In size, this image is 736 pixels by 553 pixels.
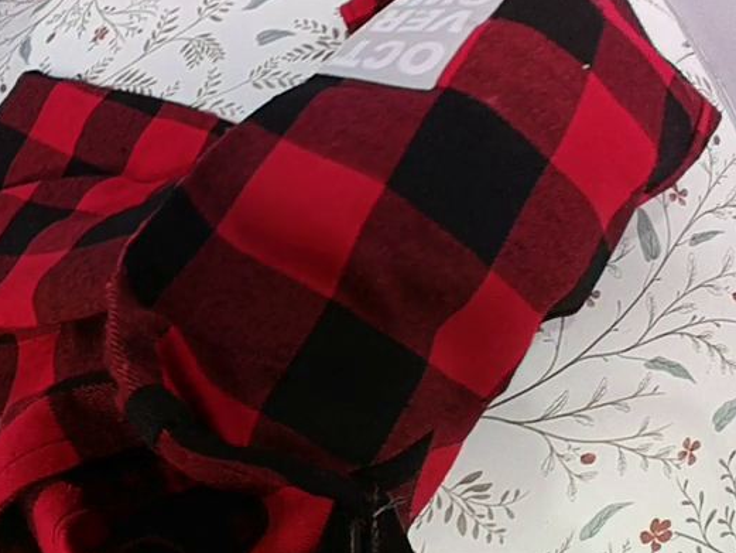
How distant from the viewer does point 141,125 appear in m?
0.238

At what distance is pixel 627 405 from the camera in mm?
208

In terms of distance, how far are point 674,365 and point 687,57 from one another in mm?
205

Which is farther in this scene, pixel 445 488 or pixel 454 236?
pixel 445 488

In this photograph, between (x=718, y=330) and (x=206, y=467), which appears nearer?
(x=206, y=467)

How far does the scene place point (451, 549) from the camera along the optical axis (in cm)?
19.6

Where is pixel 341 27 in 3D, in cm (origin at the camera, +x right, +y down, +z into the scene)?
(-1.5, -14.5, 25.5)

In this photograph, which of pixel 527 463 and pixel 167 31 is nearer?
pixel 527 463

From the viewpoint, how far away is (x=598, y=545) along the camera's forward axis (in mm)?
193

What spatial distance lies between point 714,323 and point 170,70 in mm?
342

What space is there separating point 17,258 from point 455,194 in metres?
0.193

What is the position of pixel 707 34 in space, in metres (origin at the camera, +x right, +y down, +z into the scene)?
(0.249, -0.173, 0.260)

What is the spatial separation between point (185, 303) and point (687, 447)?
24.4 centimetres

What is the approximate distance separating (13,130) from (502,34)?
0.933 ft

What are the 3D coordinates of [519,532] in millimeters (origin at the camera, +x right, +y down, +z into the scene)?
(71, 120, 196)

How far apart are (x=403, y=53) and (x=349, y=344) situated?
0.297 feet

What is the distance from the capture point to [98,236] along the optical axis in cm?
17.6

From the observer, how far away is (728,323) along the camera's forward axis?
0.215 meters

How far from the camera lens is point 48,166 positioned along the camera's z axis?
23.3cm

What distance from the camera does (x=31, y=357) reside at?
179mm

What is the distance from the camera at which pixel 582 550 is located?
193 mm

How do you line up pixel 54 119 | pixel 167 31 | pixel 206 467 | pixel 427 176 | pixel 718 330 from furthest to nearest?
pixel 167 31, pixel 54 119, pixel 718 330, pixel 427 176, pixel 206 467

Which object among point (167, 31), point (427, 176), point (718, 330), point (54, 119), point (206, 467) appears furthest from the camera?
point (167, 31)
